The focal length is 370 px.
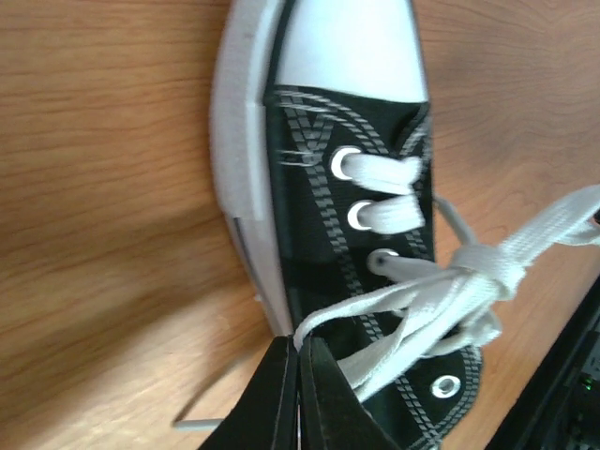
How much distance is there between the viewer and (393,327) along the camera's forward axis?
0.387 ft

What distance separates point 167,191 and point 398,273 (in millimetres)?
73

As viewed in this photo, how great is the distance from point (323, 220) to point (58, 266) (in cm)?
7.0

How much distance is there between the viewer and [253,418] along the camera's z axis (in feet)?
0.189

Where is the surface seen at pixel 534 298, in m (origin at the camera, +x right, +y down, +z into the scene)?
(0.203, 0.061, 0.309)

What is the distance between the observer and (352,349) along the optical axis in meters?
0.115

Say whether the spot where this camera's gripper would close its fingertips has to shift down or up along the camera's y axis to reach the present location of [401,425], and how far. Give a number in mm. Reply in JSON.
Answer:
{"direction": "down", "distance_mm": 36}

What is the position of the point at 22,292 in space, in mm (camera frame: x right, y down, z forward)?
(-66, 16, 87)

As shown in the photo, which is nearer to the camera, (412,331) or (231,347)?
(412,331)

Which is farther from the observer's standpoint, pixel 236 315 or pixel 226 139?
pixel 236 315

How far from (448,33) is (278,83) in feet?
0.517

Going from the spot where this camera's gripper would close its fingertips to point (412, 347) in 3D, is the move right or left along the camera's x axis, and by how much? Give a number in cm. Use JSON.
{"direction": "right", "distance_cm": 3.2}

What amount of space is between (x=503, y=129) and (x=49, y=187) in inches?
10.61

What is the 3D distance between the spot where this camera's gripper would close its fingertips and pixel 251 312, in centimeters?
3.8

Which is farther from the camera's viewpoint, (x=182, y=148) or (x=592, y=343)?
(x=592, y=343)

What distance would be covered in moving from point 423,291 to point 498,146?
7.55 inches

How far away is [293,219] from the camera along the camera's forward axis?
10.1cm

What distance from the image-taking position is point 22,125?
8.6 centimetres

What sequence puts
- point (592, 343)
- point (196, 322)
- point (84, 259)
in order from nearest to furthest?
point (84, 259) < point (196, 322) < point (592, 343)

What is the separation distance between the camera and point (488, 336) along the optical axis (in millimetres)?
116

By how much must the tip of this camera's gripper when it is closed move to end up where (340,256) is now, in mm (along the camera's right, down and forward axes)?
(12, -26, 13)

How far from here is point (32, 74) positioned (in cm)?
8.7

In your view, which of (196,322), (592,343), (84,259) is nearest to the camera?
(84,259)

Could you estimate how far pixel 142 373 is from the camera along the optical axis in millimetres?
106

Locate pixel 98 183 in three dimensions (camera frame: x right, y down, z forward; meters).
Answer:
(-0.052, -0.012, 0.097)

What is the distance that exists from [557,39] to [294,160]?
342mm

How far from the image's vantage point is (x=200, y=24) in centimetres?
11.2
